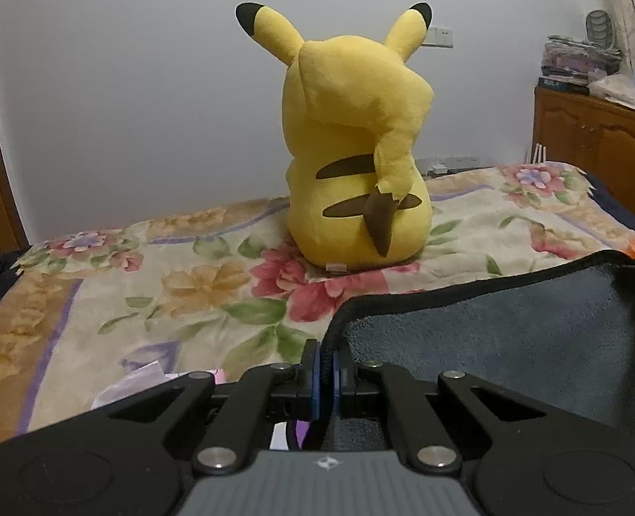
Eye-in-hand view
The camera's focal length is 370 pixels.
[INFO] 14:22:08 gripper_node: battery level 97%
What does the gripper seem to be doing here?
Holding or handling a gray cloth
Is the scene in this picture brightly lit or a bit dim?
A bit dim, soft indoor light
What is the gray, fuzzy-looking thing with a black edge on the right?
It looks like a piece of gray fabric with black trim.
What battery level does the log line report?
The log line reports a battery level of 97%.
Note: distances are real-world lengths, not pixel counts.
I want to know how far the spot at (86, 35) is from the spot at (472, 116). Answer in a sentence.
The vector from the spot at (86, 35) to the spot at (472, 116) has a length of 171.5 cm.
